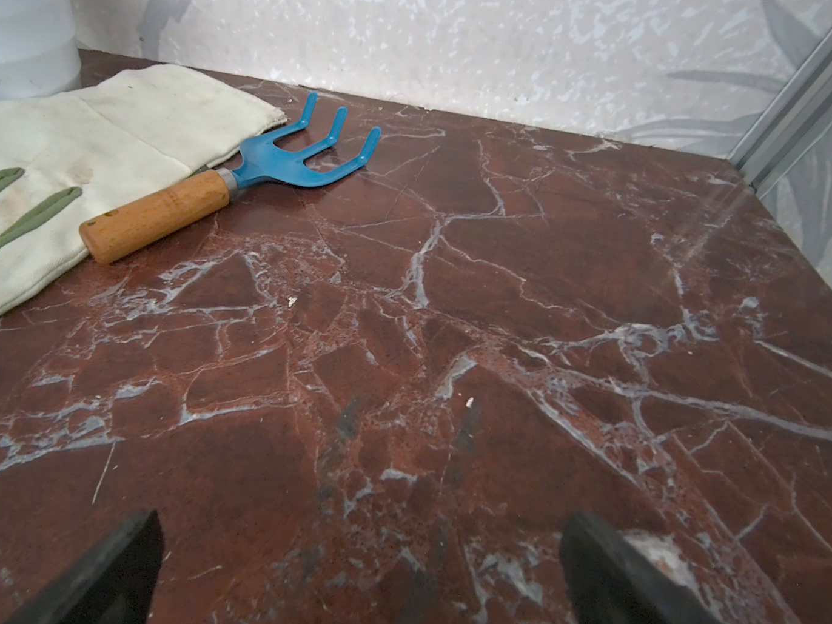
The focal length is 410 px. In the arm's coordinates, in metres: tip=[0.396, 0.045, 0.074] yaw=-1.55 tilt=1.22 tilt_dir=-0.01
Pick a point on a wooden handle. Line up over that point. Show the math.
Wooden handle: at (150, 218)
Spot straight below the gripper: (333, 590)
Offset right in the picture ≈ -0.106 m
Offset up in the picture ≈ 0.155 m
Picture right, in the arm's axes = (cos(yaw), sin(yaw)) = (cos(-1.55), sin(-1.55)) = (0.021, -1.000)
Picture up, in the arm's axes = (-sin(yaw), cos(yaw)) = (1.000, 0.021)
Move = offset right × picture right + offset up × picture up = -0.106 × (0.021, -1.000) + 0.155 × (1.000, 0.021) = (0.153, 0.109) m
New position = tip + move = (0.396, 0.045) + (0.153, 0.109) = (0.549, 0.154) m
Length of the move = √(0.153² + 0.109²) = 0.188 m
Lined up to begin with (within 0.02 m)? 0.188 ≥ 0.02, so no
